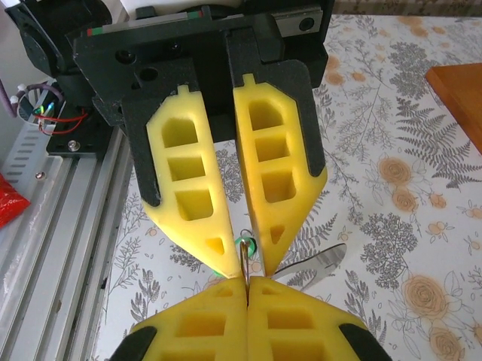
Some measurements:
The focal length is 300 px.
right of the claw: the silvery blade located at (324, 263)?
A: Yes B: No

A

How far is it, along the gripper's heading, from the fingertips to the silvery blade located at (324, 263)?
A: 163 millimetres B: 60 millimetres C: 99 millimetres D: 270 millimetres

A

